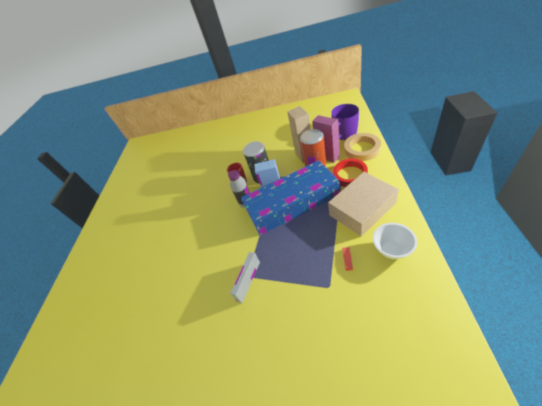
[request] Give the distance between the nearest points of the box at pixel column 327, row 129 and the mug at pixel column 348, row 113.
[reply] About 0.04 m
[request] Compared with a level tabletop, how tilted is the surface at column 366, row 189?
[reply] About 0°
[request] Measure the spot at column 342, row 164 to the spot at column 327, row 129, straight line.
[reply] About 0.11 m
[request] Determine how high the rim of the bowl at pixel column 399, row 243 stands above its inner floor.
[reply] About 0.04 m
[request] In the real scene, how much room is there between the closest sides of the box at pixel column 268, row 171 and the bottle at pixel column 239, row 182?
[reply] About 0.04 m
